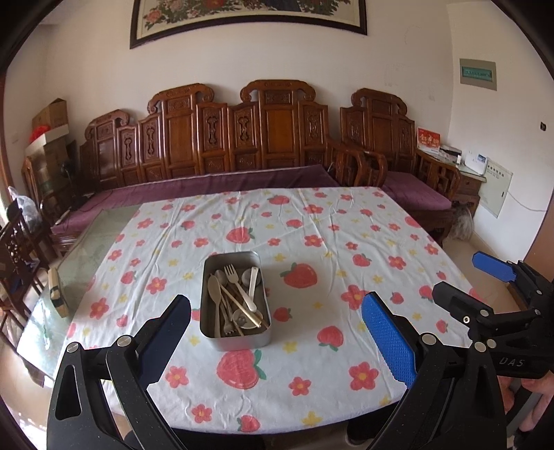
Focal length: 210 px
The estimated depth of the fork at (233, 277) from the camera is 473 mm.
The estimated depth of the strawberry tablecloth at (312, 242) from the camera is 586 mm.
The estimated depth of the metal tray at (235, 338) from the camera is 306 mm.
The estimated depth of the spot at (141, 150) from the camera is 1273 mm.
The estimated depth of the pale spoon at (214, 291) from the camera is 426 mm.
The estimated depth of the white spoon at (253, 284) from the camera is 430 mm.
